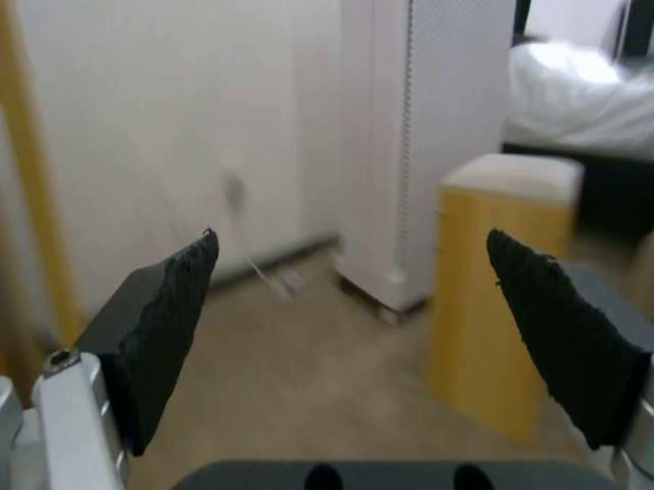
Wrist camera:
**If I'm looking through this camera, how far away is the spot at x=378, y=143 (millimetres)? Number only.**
914

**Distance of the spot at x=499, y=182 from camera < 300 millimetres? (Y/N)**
N

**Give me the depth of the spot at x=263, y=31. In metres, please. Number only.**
1.157

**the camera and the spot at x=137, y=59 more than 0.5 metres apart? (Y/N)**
Y

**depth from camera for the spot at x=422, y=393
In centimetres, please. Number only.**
75.9

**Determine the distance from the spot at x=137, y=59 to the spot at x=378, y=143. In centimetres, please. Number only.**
71.2

